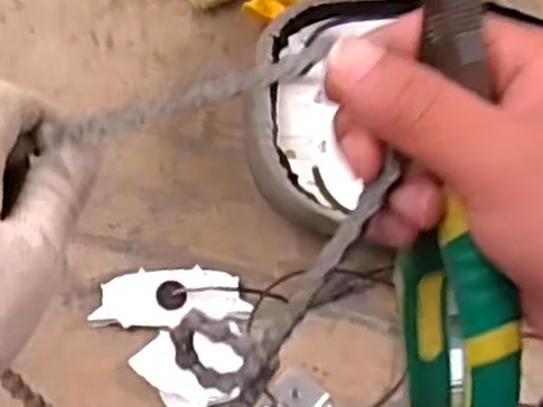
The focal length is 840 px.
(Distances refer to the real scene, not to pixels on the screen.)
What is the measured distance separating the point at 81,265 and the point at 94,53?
25.8cm

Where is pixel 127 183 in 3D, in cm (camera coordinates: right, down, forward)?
(-15.3, -2.1, 88.4)

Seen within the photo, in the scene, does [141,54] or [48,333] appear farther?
[141,54]

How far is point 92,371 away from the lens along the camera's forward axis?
0.810 metres

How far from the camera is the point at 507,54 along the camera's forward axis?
26.2 centimetres

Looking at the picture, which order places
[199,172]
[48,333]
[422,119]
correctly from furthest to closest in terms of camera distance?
[199,172] → [48,333] → [422,119]

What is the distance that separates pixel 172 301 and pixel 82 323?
0.300 ft

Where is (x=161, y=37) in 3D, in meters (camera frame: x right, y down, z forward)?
(-0.128, -0.194, 0.972)

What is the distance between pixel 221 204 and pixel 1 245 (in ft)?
2.100

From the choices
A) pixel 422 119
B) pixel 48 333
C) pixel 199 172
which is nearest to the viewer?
pixel 422 119

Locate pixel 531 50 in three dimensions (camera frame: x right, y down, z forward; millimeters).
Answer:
(78, -46, 259)

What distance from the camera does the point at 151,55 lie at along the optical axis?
37.87 inches

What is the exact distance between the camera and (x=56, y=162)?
307 millimetres

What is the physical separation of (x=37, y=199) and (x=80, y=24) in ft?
2.341

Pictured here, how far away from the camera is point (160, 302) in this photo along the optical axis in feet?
2.695

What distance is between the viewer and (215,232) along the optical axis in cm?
88.0

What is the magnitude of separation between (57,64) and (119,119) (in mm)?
676

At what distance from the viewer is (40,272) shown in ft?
0.892

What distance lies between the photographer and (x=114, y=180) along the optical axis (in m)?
0.885

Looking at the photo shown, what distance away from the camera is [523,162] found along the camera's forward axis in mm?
241

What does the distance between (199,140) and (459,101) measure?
0.694m

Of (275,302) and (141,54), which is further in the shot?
(141,54)

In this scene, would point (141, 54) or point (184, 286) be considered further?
point (141, 54)
